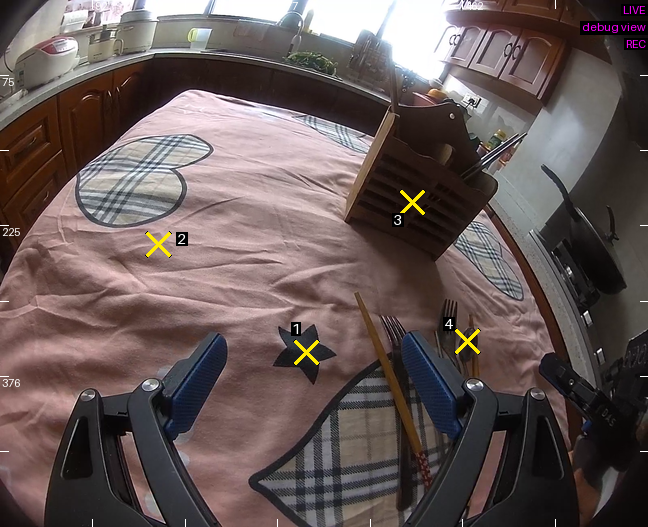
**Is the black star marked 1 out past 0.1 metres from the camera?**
yes

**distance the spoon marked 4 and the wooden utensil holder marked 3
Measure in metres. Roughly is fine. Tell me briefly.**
Approximately 0.16 metres.

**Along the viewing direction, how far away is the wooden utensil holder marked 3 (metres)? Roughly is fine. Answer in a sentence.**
Its depth is about 0.26 metres.

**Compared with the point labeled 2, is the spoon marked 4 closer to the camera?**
no

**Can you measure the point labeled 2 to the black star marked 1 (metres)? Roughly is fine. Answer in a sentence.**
That's roughly 0.15 metres.

